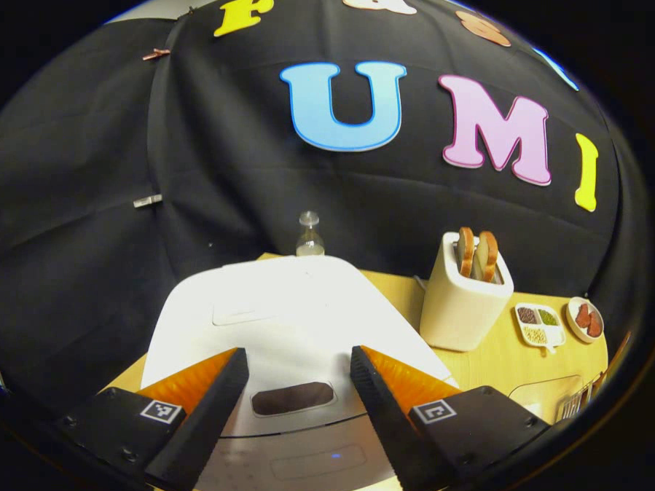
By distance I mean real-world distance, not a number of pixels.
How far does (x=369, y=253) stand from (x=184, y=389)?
1.964 ft

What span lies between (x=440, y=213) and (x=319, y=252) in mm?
337

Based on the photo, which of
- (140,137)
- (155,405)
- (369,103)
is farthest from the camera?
(140,137)

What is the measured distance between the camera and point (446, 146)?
475mm

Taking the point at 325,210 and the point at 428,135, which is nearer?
the point at 428,135

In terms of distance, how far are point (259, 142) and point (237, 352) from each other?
1.974 ft

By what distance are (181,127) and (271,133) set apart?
0.341 meters

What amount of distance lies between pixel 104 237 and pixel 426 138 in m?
1.000

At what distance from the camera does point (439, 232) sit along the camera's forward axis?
0.574 metres

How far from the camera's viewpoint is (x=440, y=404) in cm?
6.8

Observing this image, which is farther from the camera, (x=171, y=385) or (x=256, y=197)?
(x=256, y=197)

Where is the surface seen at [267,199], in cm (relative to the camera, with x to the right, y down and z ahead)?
(-16.9, -14.8, 63.2)

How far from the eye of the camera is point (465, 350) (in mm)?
325

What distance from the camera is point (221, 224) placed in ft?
2.327

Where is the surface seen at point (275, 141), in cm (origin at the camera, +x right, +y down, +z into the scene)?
(-12.9, -31.7, 55.6)

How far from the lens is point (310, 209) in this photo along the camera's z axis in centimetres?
62.2

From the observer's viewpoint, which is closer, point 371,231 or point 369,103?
point 369,103

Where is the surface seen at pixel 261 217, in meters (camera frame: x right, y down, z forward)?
(-0.191, -0.095, 0.661)

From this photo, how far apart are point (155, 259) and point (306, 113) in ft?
2.529

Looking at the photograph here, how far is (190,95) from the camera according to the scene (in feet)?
1.664

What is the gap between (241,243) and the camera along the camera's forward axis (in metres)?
0.734

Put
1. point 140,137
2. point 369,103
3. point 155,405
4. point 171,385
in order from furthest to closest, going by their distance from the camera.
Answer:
point 140,137 → point 369,103 → point 171,385 → point 155,405

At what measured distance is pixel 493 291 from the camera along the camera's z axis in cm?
27.7
